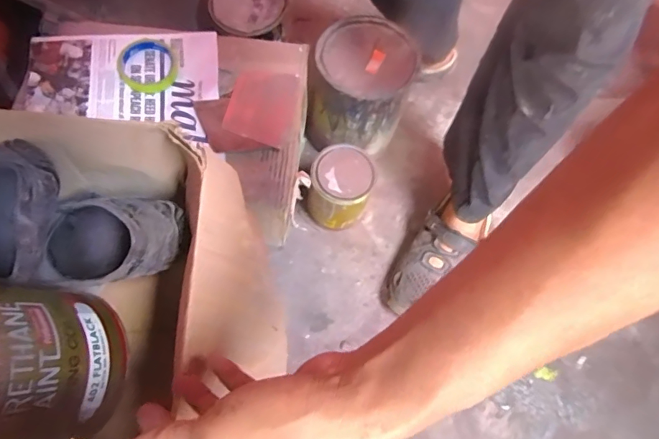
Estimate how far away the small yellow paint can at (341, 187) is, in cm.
77.8
